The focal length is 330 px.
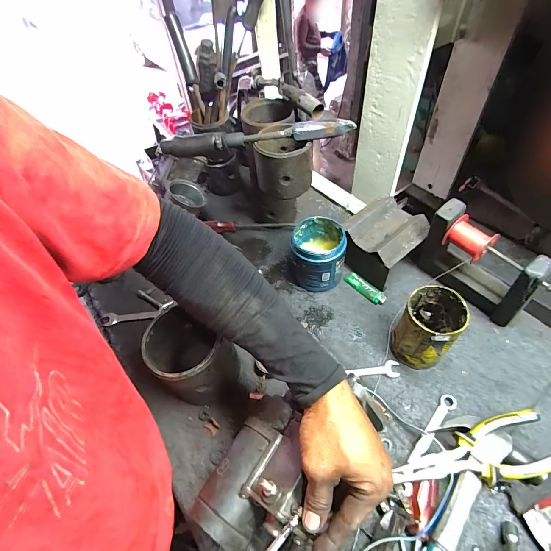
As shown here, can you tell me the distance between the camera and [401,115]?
0.670 meters

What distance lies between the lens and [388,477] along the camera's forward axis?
281mm

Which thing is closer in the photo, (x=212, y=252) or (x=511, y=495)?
(x=212, y=252)

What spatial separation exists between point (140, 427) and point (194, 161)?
49.1 centimetres

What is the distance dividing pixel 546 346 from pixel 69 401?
61.9 cm

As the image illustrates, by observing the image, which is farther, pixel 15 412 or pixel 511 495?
pixel 511 495

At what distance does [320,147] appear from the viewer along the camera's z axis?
237.2cm

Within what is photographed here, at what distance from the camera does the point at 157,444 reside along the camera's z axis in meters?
0.428

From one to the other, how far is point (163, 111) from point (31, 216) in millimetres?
2635

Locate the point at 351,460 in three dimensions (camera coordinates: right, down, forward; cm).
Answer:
(6.5, 15.8, 27.9)

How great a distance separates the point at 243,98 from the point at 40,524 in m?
0.737

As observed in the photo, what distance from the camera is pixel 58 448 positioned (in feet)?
0.786

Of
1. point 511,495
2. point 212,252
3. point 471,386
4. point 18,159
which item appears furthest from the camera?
point 471,386

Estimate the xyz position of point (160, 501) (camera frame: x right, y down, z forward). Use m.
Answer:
(-0.146, 0.286, 0.413)

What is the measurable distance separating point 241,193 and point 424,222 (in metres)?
0.404

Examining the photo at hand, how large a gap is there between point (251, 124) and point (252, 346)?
36.9 cm

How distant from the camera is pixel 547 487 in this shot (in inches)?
15.66

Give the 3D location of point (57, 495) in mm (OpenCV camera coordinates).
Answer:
(-157, 158, 235)

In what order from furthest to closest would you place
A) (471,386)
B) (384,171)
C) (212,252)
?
1. (384,171)
2. (471,386)
3. (212,252)

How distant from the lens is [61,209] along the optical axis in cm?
22.8

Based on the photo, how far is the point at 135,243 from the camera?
0.928 ft

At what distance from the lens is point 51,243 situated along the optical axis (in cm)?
23.1

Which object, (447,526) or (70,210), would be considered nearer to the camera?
(70,210)
